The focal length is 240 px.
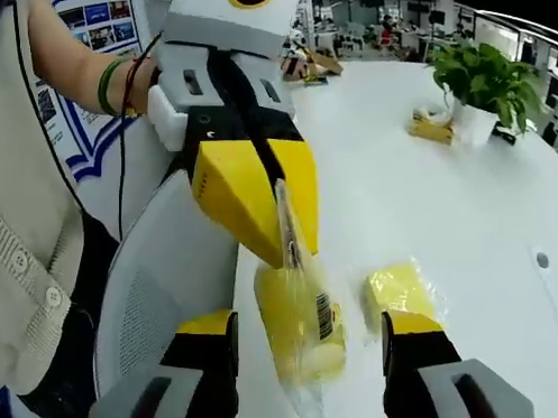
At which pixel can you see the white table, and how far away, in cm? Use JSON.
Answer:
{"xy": [487, 237], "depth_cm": 32.1}

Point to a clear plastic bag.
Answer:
(299, 332)

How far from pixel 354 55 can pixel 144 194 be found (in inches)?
216.21

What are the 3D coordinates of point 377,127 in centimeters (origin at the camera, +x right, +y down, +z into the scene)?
(30.0, -25.7, 65.8)

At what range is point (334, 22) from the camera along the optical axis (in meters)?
4.455

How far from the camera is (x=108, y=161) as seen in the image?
1356 millimetres

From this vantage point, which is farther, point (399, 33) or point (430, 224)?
point (399, 33)

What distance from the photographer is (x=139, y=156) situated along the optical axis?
174.7cm

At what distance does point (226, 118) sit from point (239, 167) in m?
0.028

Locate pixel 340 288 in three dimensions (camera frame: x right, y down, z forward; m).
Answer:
(0.091, 0.121, 0.337)

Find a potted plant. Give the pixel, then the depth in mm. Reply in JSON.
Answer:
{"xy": [487, 80], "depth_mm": 355}

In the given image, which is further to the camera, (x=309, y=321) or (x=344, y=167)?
(x=344, y=167)

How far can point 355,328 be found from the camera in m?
0.288

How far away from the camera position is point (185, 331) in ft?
0.284

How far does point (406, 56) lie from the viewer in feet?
13.758

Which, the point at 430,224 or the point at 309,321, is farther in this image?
the point at 430,224

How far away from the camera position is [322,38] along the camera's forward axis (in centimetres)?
447.5

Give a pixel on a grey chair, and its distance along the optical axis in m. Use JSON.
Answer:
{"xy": [162, 281], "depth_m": 0.308}

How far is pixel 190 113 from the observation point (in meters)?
0.086

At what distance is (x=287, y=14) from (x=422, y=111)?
61.9cm

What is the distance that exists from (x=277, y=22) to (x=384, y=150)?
533mm
